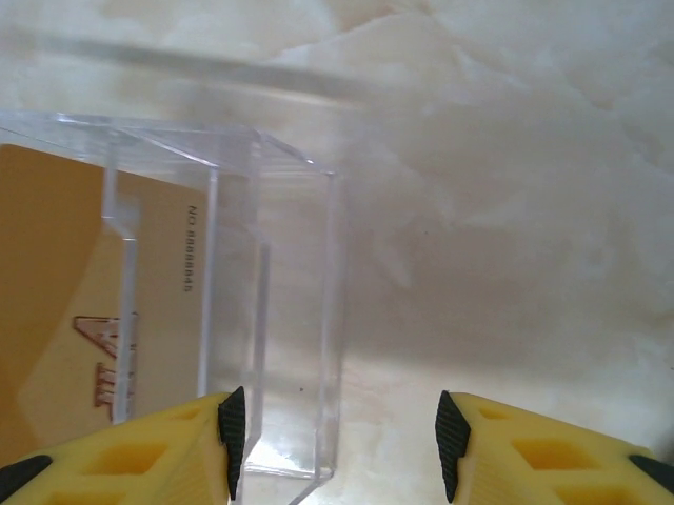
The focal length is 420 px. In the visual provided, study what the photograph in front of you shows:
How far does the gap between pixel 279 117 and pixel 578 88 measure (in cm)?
10.1

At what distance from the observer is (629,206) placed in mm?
133

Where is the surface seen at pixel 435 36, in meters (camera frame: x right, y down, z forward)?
(0.034, -0.076, 0.141)

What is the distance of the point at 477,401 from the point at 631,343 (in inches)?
3.23

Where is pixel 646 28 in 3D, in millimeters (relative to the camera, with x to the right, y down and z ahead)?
(101, -75, 134)

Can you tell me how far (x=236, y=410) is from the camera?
0.088m

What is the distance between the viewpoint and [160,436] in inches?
2.77

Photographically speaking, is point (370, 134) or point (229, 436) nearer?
point (229, 436)

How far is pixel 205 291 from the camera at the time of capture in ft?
0.463

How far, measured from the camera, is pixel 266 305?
143 mm

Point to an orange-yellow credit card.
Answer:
(63,304)

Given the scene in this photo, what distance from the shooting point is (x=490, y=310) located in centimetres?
13.6

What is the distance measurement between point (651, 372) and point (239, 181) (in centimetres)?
14.9

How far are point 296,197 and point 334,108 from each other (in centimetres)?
3.3

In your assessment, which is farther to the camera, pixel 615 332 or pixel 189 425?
pixel 615 332

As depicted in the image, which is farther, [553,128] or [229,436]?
[553,128]

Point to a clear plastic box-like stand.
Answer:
(275, 263)

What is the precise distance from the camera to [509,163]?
0.137 meters

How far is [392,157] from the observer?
0.462 ft
